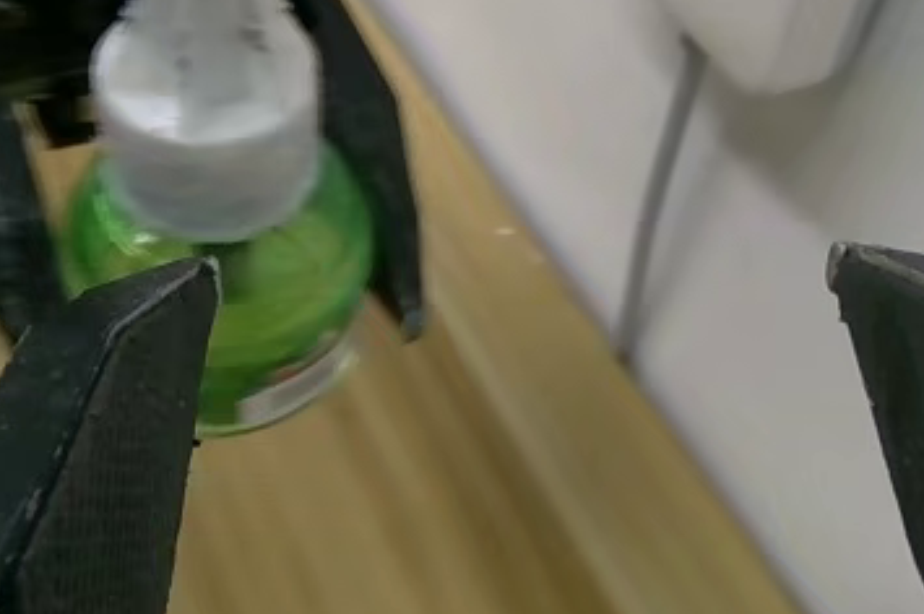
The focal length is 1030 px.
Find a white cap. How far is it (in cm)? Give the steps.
Position in the image: (209, 74)
Edges: (95, 61), (316, 61)
Span in pixels = 316 - 95 = 221 px
True span ≈ 2.8 cm
Distance = focal length · true span / span in pixels = 1030 · 2.8 / 221 = 13.0 cm
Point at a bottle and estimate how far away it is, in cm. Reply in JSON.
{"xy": [214, 165], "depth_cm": 12.8}
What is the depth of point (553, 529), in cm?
33.7
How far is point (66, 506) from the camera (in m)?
0.07
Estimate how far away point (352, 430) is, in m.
0.36
